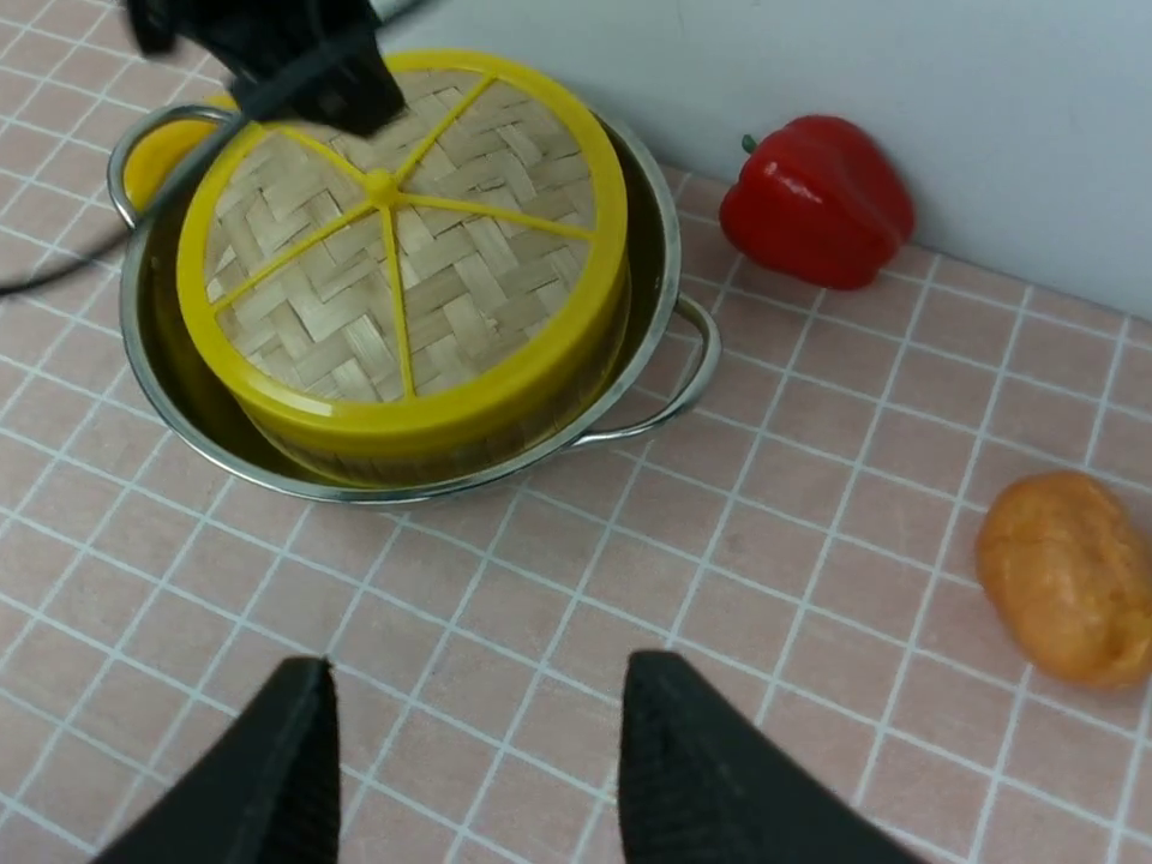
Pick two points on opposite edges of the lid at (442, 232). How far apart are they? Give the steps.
Physical span ≈ 21.9 cm
Edges: (203, 356), (612, 146)
Apparent span = sqrt((612 - 203)^2 + (356 - 146)^2) = 460 px
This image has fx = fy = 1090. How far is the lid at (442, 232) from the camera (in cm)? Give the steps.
Depth = focal length * physical span / apparent span = 1090 * 21.9 / 460 = 51.9 cm
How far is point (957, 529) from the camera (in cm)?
51.4
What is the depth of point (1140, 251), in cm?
53.4
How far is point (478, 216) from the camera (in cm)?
50.3
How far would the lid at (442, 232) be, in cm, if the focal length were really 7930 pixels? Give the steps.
Depth = focal length * physical span / apparent span = 7930 * 21.9 / 460 = 377.5 cm
